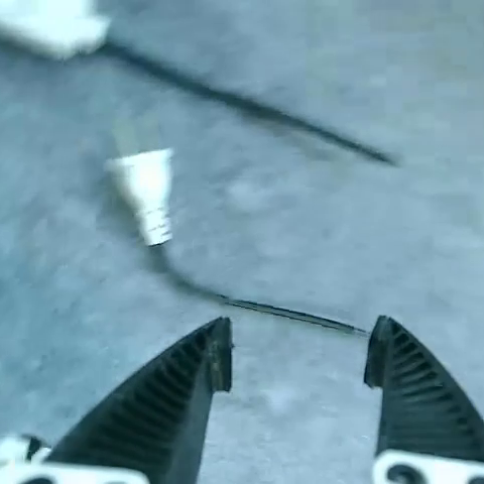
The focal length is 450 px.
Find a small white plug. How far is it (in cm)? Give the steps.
Location: (141, 175)
Opposite edges: (139, 153), (151, 244)
Apparent span = √((151 - 139)² + (244 - 153)²) = 92 px
Physical span ≈ 3.9 cm
Depth = focal length × physical span / apparent span = 450 × 3.9 / 92 = 19.1 cm
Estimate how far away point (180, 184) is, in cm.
19.9
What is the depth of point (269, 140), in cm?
20.5
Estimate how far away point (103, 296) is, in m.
0.197
